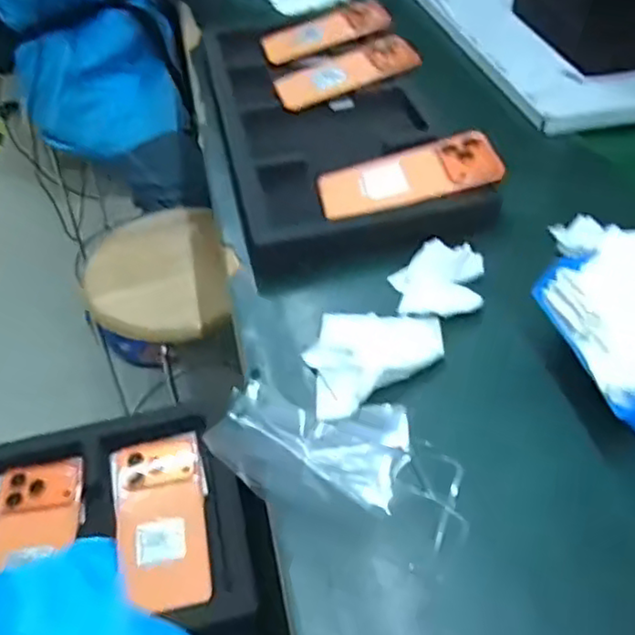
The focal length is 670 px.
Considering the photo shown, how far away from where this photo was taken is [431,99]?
0.709 m

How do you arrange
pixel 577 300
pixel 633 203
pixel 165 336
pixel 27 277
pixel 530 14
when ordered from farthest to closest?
pixel 27 277
pixel 165 336
pixel 530 14
pixel 633 203
pixel 577 300

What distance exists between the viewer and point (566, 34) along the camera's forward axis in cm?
80.1

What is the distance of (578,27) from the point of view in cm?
79.5

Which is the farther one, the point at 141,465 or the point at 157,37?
the point at 157,37

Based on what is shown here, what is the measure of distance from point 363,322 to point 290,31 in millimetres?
504

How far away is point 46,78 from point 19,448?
0.775 metres

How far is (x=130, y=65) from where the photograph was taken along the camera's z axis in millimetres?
1198

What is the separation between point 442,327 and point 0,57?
1.145 metres

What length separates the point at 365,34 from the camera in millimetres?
820

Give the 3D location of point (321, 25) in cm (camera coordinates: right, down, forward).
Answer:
(0.5, -36.9, 84.9)

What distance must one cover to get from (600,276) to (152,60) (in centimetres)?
98.9

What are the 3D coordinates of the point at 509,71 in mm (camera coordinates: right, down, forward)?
(212, -271, 743)

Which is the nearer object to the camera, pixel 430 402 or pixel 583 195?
pixel 430 402

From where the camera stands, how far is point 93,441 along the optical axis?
627 millimetres

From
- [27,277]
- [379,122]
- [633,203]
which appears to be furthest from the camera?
[27,277]

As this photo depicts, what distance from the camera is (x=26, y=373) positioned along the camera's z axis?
2171 millimetres

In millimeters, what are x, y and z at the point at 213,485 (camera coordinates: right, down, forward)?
(-94, 153, 611)

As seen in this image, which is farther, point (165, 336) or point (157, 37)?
point (157, 37)

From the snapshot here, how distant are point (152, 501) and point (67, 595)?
32.7 cm

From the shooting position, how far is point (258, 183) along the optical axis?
635 millimetres

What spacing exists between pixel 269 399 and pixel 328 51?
0.518m

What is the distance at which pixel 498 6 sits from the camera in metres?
0.876
